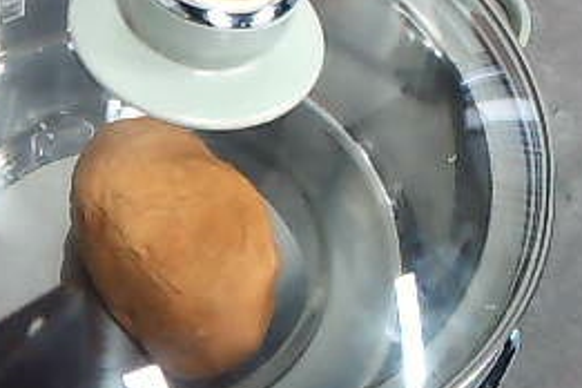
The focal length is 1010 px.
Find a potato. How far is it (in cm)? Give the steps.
Position in the image: (179, 248)
Endpoints: (87, 150), (263, 335)
Apparent size = sqrt((263 - 87)**2 + (335 - 150)**2) = 255 px
Physical size ~ 8.5 cm
Depth = focal length * physical size / apparent size = 1010 * 8.5 / 255 = 33.7 cm
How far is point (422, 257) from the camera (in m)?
0.398
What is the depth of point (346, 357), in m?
0.375
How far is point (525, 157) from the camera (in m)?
0.345
